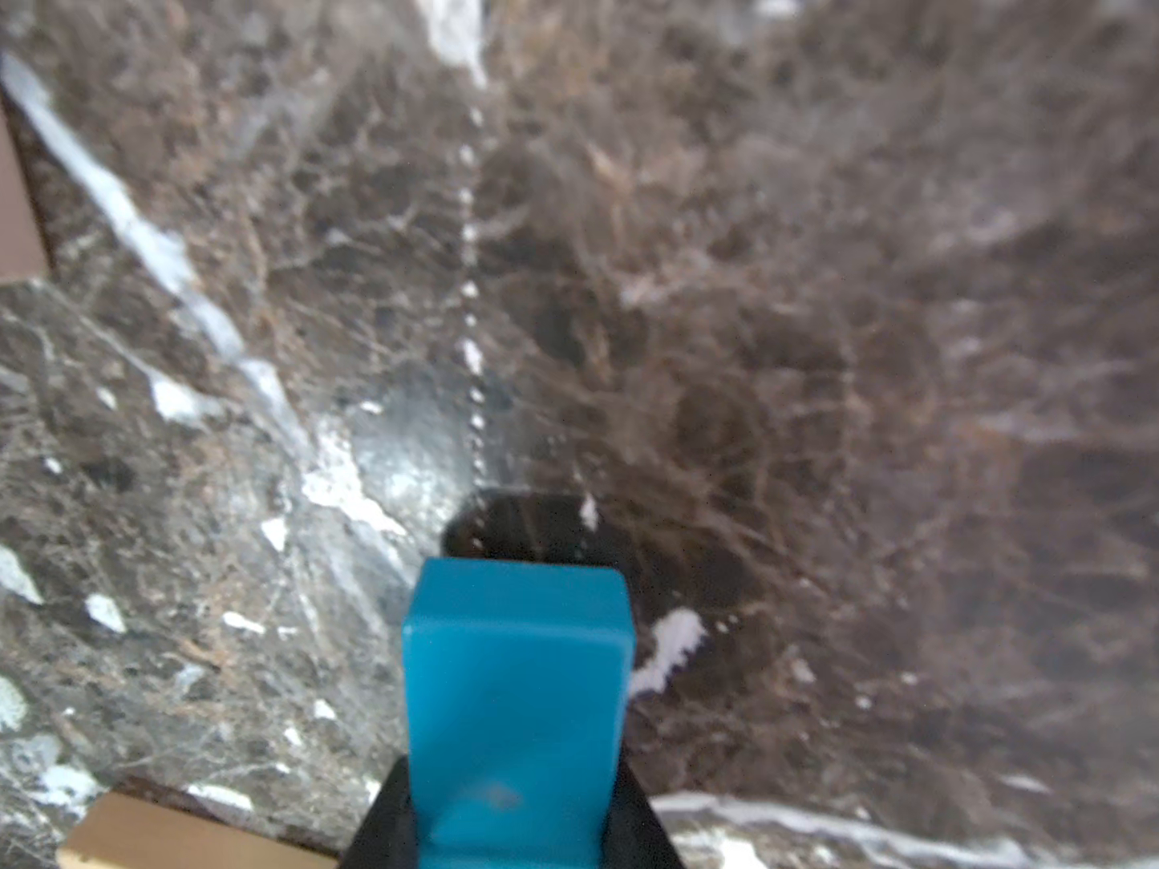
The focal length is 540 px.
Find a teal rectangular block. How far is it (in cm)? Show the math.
Position in the image: (518, 634)
Edges: (409, 735), (618, 750)
Size in pixels = √((618 - 409)² + (750 - 735)²) = 210 px
Actual size ≈ 2.9 cm
Distance = focal length · actual size / size in pixels = 540 · 2.9 / 210 = 7.5 cm
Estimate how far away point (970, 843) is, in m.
0.09
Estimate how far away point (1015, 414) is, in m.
0.06
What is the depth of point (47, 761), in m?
0.13
